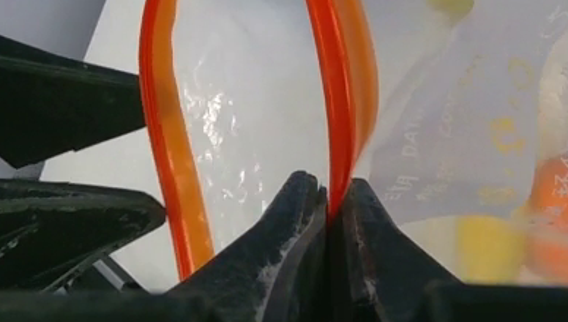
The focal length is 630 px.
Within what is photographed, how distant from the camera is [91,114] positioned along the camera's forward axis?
0.821 feet

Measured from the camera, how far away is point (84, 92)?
0.796 ft

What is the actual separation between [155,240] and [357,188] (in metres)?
0.478

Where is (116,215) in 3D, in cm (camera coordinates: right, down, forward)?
(-5.2, 1.7, 20.5)

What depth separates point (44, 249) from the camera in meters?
0.205

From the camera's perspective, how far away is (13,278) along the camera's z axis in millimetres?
209

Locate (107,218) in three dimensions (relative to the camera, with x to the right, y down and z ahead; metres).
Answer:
(-0.054, 0.018, 0.204)

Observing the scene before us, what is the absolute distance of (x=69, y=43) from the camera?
0.746 meters

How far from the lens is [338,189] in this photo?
124 millimetres

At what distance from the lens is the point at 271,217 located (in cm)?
11.9

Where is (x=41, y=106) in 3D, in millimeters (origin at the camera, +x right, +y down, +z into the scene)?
(-91, -21, 246)

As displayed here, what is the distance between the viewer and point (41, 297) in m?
0.036

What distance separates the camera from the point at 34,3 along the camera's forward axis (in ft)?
2.285
